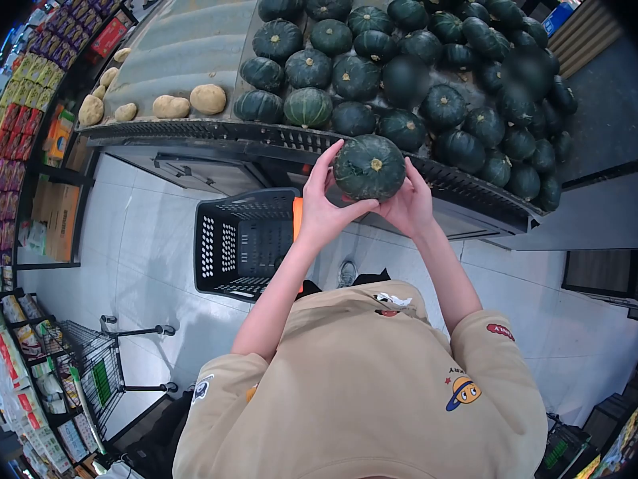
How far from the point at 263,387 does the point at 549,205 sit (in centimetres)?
68.8

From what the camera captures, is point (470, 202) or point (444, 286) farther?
point (470, 202)

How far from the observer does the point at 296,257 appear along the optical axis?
322mm

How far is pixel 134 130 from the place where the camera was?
53.8cm

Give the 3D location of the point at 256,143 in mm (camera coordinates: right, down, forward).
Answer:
(-152, -235, 555)

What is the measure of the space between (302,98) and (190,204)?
1.425 metres

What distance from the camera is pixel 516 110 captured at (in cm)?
29.7

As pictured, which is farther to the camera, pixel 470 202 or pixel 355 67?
pixel 470 202

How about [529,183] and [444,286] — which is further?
[529,183]

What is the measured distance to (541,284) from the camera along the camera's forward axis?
1.290m

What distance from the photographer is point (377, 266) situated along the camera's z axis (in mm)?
1428

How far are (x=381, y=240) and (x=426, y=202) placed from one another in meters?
1.172

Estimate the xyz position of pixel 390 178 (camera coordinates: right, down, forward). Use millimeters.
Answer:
(84, -73, 275)

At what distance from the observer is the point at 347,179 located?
28.6 cm

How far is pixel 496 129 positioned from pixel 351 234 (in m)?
1.094

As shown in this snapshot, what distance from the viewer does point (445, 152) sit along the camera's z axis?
42.0cm

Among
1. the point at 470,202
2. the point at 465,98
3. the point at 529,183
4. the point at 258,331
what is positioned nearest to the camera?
the point at 258,331

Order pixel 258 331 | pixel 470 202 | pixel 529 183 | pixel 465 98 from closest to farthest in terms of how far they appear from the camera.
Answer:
1. pixel 258 331
2. pixel 529 183
3. pixel 465 98
4. pixel 470 202

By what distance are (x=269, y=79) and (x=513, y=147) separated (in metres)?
0.512

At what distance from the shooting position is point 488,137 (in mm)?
367

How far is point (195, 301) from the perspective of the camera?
1.455 metres

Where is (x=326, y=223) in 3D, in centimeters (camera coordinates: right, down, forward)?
(1.0, -2.0, 30.6)

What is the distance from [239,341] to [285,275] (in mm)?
129
